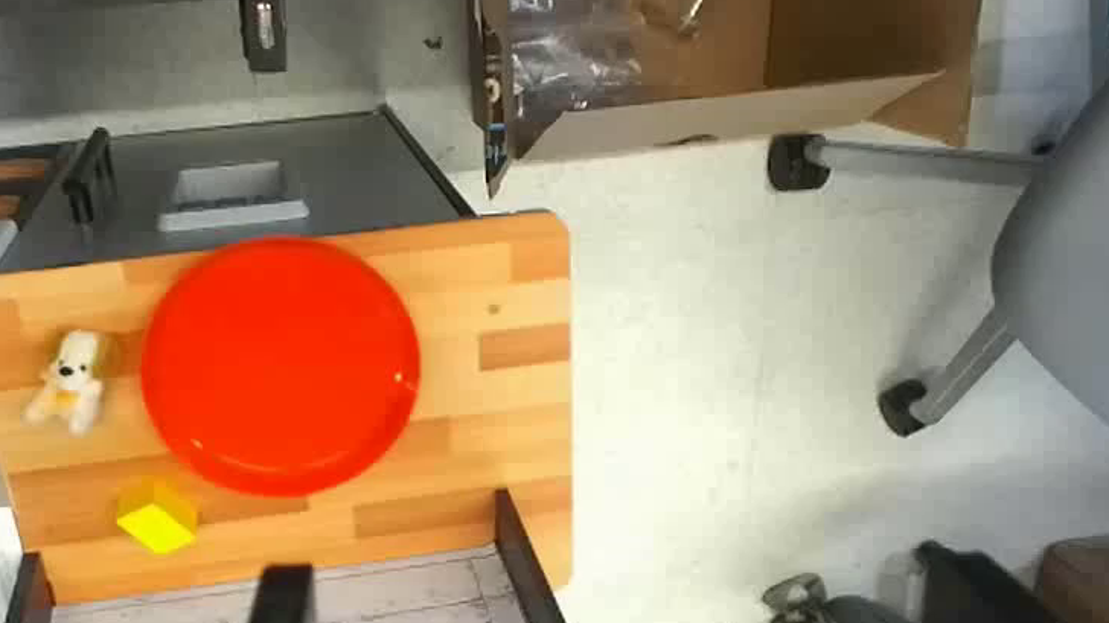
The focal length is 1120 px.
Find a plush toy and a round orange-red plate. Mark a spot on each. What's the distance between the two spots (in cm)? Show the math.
Plush toy: pixel (72, 389), depth: about 70.1 cm
Round orange-red plate: pixel (282, 348), depth: about 73.3 cm
Offset across the image: about 13.1 cm
Depth offset = 73.3 - 70.1 = 3.2 cm
Total distance = sqrt(offset across the image^2 + depth offset^2) = sqrt(13.1^2 + 3.2^2) = 13.5 cm
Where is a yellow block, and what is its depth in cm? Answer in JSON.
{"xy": [153, 511], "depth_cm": 71.2}
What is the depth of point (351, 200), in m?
0.803
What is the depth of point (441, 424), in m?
0.766
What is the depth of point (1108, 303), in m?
0.853
